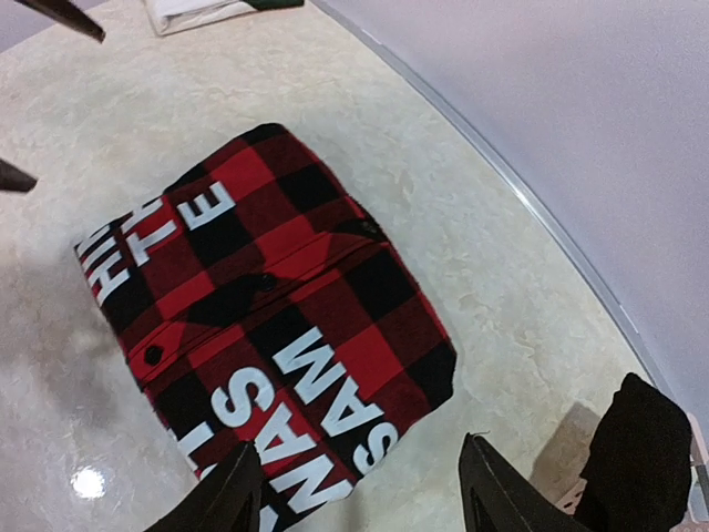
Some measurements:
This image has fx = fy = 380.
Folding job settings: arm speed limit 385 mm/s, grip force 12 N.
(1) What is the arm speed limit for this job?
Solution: 385 mm/s
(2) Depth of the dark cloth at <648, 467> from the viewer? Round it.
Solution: Approximately 0.18 m.
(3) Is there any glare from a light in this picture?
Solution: Yes, a bright spot of light reflects off the shiny surface near the lower left.
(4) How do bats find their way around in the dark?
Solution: Many bats use echolocation, making high-pitched calls and listening for the echoes.
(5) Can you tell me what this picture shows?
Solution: A folded red and black checked garment with white lettering lies on a pale, glossy surface, with dark gripper fingers at the edges and other fabric items partly in view.
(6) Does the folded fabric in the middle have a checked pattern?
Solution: Yes, it does.
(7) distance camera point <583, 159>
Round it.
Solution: That's 0.34 m.
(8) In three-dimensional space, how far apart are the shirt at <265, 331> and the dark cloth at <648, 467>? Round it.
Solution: About 0.28 m apart.
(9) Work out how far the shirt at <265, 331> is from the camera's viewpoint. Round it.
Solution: Its depth is about 0.22 m.
